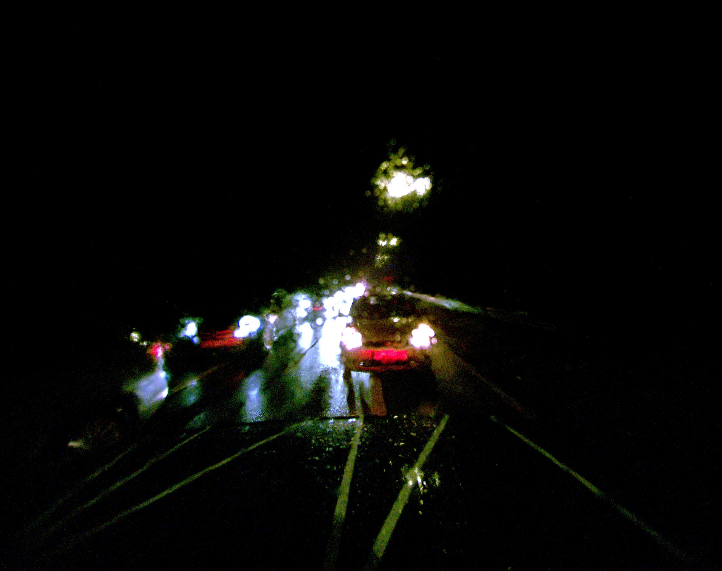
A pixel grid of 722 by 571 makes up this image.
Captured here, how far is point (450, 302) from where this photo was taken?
432 inches

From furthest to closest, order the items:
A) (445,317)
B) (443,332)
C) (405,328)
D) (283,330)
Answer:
(445,317) → (443,332) → (283,330) → (405,328)

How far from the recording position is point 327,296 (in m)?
13.8

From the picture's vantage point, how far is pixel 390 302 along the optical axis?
17.7 ft

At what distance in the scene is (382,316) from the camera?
6123 mm

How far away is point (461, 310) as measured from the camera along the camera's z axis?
9618 mm

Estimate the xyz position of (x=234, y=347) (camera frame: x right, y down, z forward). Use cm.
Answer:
(-283, 131, 559)

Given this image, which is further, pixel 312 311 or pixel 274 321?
pixel 312 311

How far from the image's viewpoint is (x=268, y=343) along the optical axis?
21.3ft

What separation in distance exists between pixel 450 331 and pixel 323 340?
411cm

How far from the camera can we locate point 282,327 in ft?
24.6

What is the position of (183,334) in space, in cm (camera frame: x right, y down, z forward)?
(-391, 102, 555)

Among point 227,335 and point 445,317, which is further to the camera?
point 445,317

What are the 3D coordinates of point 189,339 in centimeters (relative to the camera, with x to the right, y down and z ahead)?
(-388, 114, 568)

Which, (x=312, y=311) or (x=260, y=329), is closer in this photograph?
(x=260, y=329)

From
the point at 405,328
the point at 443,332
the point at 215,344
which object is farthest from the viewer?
the point at 443,332

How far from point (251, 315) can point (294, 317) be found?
2152 mm

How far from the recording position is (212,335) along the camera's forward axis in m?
5.59

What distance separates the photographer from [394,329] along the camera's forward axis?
4489 millimetres

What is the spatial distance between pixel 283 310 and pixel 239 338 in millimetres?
2224

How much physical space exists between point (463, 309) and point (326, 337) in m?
5.07

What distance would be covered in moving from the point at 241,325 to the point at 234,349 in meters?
0.56

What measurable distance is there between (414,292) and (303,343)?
14.0 meters
